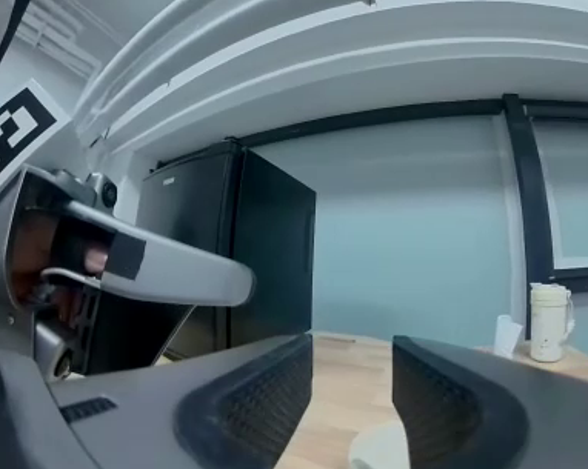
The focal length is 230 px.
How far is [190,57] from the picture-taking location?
3.417ft

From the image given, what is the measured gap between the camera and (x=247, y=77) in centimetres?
118.9

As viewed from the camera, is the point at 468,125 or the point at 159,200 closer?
the point at 159,200

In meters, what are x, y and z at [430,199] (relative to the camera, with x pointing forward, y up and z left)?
(0.929, 0.163, -0.617)

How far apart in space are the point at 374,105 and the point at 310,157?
46.1 centimetres

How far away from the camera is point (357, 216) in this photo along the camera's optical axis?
1.104 metres

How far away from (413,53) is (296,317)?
3.608 feet

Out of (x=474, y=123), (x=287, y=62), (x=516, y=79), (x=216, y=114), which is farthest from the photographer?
(x=216, y=114)

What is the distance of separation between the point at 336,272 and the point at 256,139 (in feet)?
3.204

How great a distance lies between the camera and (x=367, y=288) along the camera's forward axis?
1037 mm

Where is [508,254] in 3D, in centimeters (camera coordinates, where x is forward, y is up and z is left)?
(71.8, -9.9, -90.1)

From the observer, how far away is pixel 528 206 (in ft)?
2.059

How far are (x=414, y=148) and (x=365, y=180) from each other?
301 mm

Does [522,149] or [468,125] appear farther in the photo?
[468,125]

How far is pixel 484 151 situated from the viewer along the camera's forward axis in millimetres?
810

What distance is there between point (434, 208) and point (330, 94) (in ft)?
2.445

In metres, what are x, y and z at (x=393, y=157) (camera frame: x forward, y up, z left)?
(1.044, 0.389, -0.484)

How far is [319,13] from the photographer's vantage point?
0.768 metres

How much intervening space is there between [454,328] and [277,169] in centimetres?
95.4

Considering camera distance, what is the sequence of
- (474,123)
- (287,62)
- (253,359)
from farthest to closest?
(287,62) → (474,123) → (253,359)

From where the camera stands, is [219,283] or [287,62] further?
[287,62]

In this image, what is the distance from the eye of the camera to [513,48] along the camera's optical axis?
1.608ft

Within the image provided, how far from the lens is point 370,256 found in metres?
1.048
